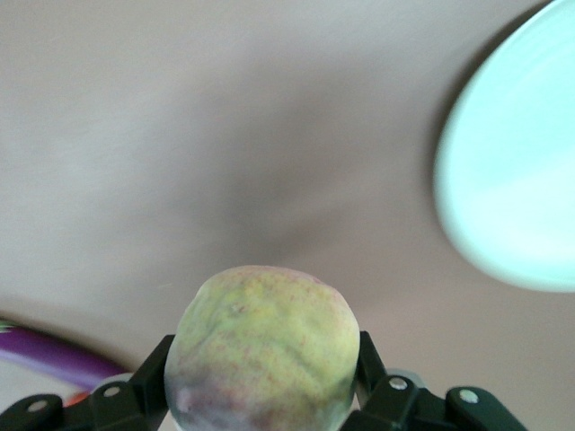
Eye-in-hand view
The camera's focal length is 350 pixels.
distance from camera to pixel (219, 43): 26 centimetres
pixel (55, 96) vs pixel (445, 54) nearer: pixel (445, 54)
far object pixel (407, 16) vs pixel (23, 71): pixel (23, 71)
camera-to-pixel (93, 306) distance: 40 centimetres
camera range to pixel (268, 126): 28 centimetres
Euclidean pixel (219, 43)–pixel (93, 306): 33 centimetres
pixel (55, 96)–pixel (407, 16) distance: 29 centimetres
